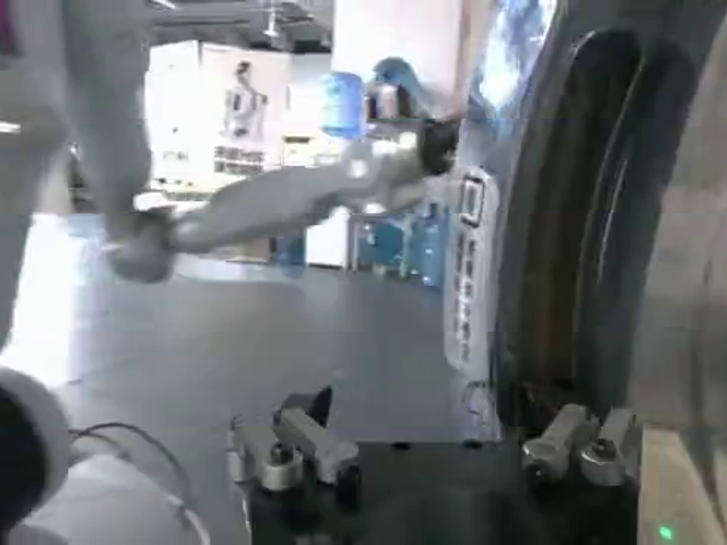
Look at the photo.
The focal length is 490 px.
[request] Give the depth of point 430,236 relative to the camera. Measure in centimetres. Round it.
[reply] about 243 centimetres
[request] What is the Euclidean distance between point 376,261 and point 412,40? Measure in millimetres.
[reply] about 1176 millimetres
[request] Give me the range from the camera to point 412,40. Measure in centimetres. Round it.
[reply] about 259 centimetres
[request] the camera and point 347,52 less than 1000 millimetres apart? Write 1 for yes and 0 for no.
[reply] 0
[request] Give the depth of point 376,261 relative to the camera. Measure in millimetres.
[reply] about 2630 millimetres
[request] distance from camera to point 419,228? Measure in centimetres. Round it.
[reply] about 248 centimetres
